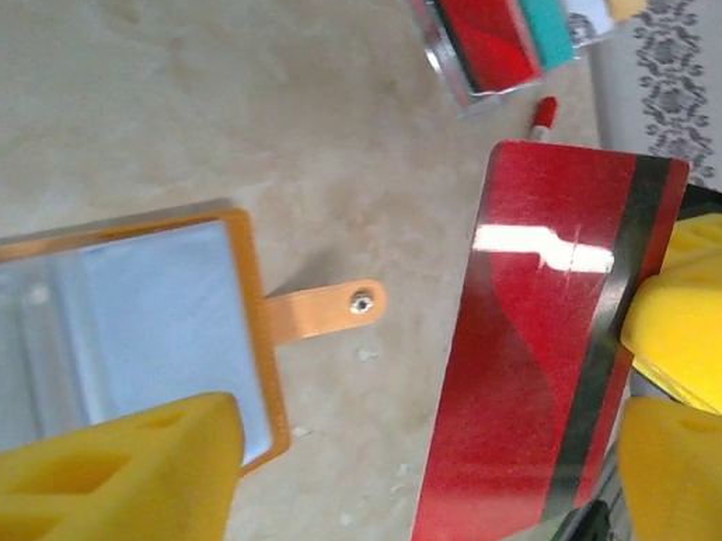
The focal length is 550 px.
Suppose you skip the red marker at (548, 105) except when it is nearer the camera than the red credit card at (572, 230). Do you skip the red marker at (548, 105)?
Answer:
Yes.
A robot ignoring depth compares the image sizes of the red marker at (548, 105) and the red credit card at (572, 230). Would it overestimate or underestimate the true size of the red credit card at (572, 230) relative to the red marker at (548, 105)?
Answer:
Overestimate.
